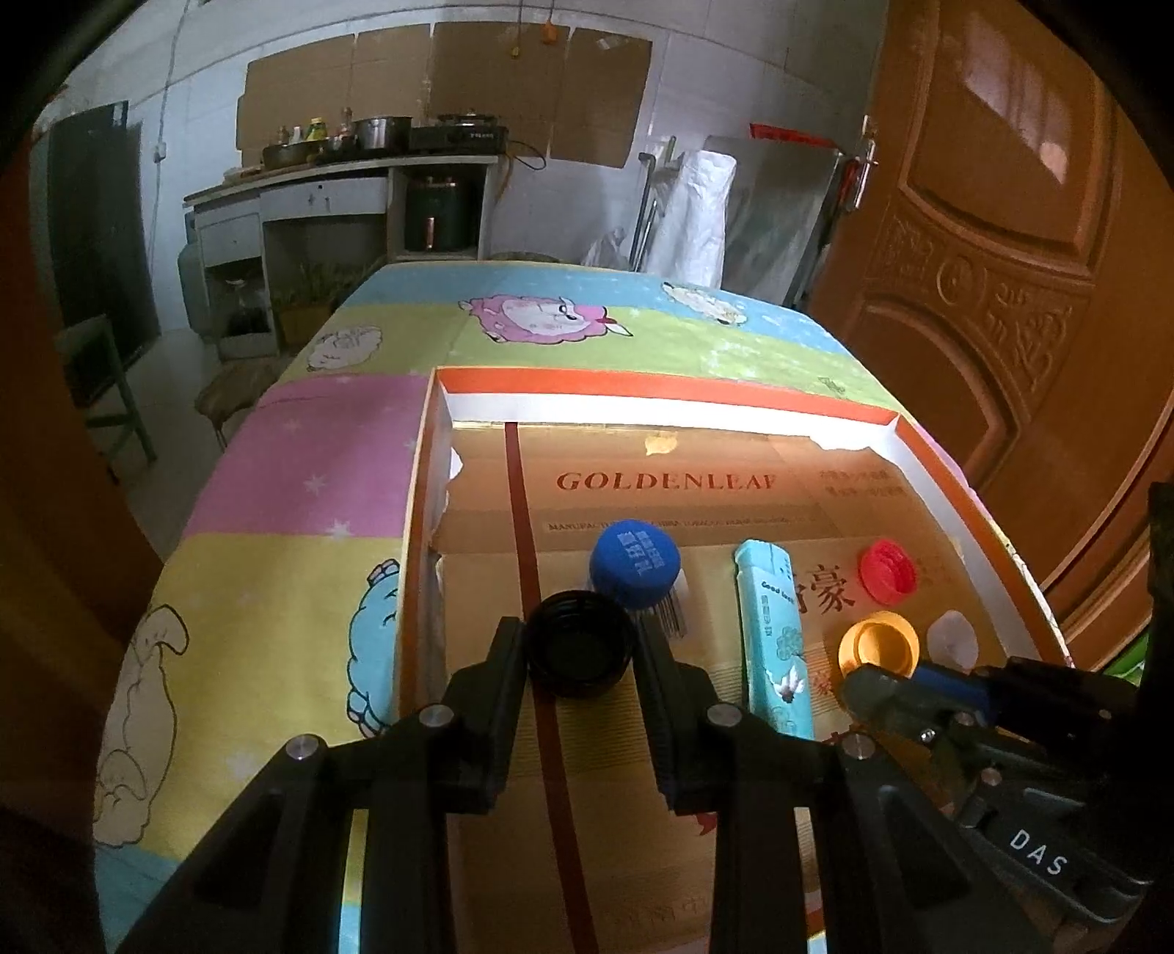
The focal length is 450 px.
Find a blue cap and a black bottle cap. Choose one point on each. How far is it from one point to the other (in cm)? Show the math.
Blue cap: at (635, 563), depth ≈ 14.5 cm
Black bottle cap: at (582, 643), depth ≈ 12.6 cm
Difference across the image ≈ 2.7 cm
Depth difference = 14.5 − 12.6 = 1.9 cm
Distance = √(difference across the image² + depth difference²) = √(2.7² + 1.9²) = 3.3 cm
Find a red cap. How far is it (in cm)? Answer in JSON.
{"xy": [888, 573], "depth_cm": 16.7}
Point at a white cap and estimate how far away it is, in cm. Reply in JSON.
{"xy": [952, 639], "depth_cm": 14.6}
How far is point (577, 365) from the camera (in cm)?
28.0
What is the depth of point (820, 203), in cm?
85.4
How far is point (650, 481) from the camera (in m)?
0.202
